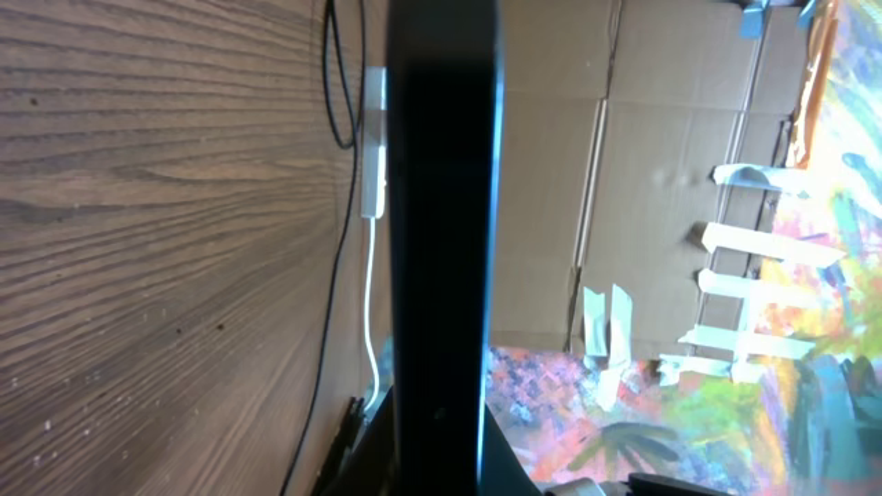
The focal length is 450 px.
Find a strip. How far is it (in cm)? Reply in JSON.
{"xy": [721, 236], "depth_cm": 105.6}
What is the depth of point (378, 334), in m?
0.849
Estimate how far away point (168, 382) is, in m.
0.217
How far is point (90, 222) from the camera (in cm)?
16.1
